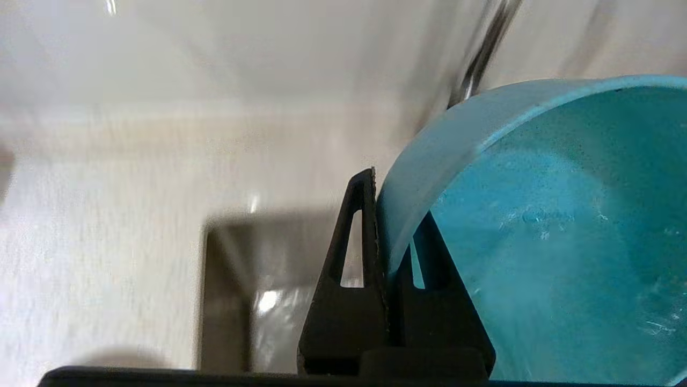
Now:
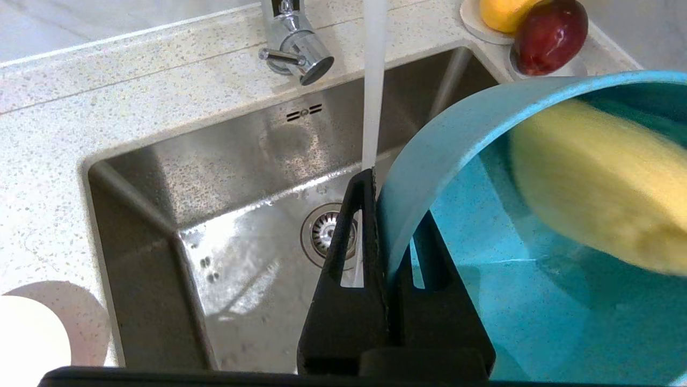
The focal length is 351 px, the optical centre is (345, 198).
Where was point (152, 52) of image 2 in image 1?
[295, 122]
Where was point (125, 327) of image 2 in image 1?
out of view
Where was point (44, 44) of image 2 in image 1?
[206, 99]
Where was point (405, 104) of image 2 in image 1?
hidden
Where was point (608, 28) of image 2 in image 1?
out of view
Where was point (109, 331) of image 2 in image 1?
out of view
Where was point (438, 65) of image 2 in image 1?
hidden
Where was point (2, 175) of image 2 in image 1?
[131, 215]
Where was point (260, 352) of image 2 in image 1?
out of view
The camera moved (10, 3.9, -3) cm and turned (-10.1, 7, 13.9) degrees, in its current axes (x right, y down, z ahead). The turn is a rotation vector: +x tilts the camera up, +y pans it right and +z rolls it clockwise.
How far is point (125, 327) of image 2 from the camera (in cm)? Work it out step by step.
Match in image 1: out of view, so can't triangulate
Estimated depth ≈ 32.0 cm
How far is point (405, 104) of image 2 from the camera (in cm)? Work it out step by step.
Match in image 1: hidden, so can't triangulate
Estimated depth ≈ 53.2 cm
